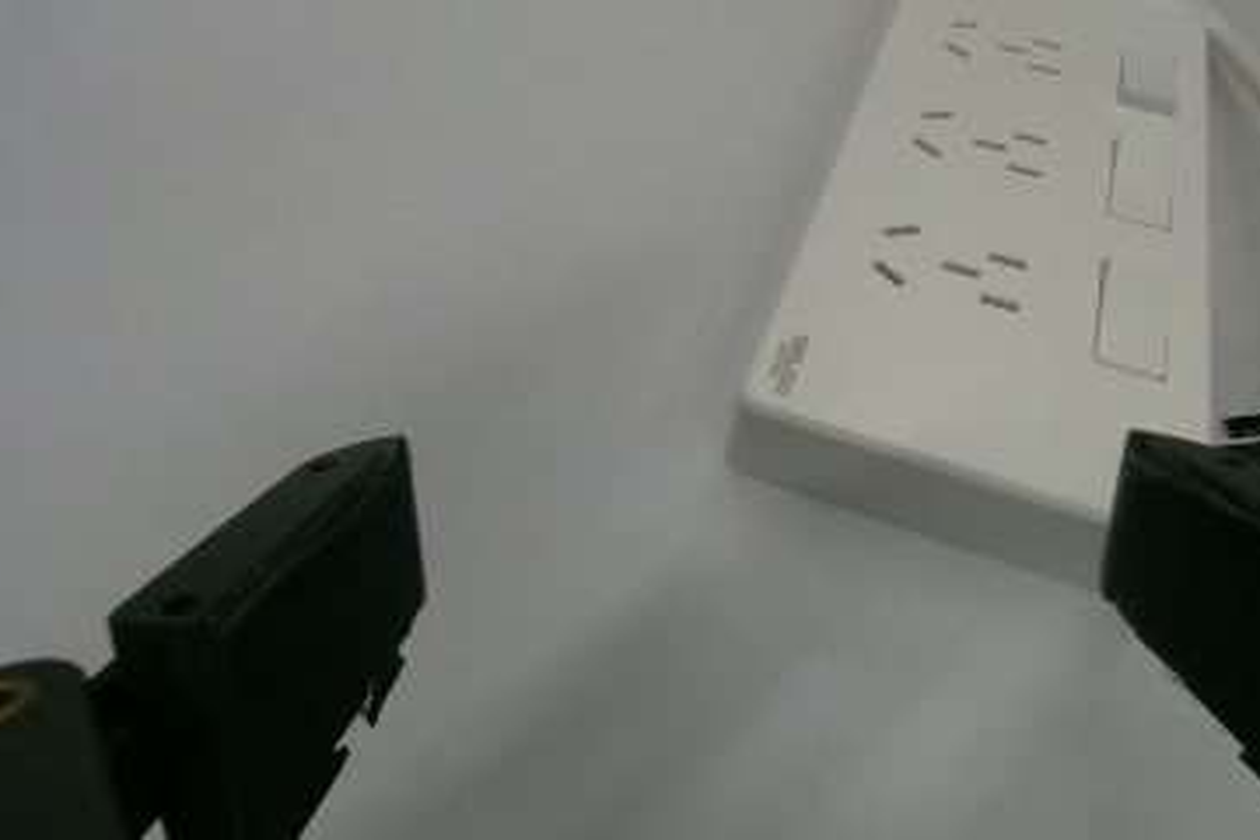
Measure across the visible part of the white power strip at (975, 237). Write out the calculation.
Real size ≈ 8.4 cm
Opposite edges: (829, 188), (1207, 315)
Apparent size = √((1207 − 829)² + (315 − 188)²) = 399 px
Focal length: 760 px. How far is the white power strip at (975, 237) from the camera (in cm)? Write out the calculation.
Depth = focal length × real size / apparent size = 760 × 8.4 / 399 = 16.0 cm
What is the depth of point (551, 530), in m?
0.153
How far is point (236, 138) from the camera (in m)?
0.217
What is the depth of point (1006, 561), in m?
0.152
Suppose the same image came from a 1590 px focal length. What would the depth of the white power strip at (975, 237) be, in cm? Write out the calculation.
Depth = focal length × real size / apparent size = 1590 × 8.4 / 399 = 33.5 cm
